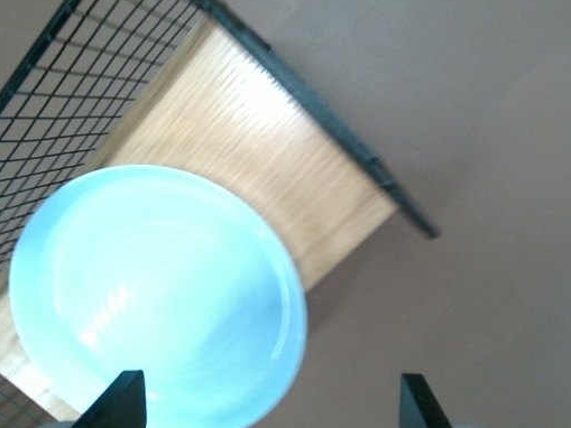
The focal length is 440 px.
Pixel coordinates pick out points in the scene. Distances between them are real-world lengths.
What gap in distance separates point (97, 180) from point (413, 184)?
0.273 metres

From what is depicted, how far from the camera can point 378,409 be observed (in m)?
0.463

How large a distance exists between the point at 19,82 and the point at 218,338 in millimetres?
182

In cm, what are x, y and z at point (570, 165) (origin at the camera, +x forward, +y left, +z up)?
(38.2, -25.9, 4.5)

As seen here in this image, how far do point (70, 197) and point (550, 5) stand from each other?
0.399 m

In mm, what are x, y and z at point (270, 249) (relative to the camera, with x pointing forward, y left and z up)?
(259, 8, -21)

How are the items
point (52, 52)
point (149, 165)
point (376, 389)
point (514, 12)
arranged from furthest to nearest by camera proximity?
point (376, 389) → point (52, 52) → point (514, 12) → point (149, 165)

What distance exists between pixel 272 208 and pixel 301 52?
196 mm

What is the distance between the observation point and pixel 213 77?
0.815ft

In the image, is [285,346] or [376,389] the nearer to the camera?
[285,346]

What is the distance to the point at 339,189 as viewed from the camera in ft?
0.830

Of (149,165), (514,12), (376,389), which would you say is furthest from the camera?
(376,389)

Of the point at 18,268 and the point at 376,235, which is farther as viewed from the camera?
the point at 376,235

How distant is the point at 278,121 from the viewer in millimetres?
250

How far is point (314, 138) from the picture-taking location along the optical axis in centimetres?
24.9

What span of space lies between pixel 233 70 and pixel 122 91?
226 mm

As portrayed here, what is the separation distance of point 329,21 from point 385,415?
40.4 cm

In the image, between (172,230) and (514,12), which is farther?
(514,12)

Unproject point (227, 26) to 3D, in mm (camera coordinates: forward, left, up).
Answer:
(206, 27, 88)

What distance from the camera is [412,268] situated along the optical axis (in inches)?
16.66

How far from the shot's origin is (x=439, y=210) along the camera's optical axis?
40.7 centimetres

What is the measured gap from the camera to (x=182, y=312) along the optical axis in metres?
0.281

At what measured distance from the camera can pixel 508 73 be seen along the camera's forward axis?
37.3cm
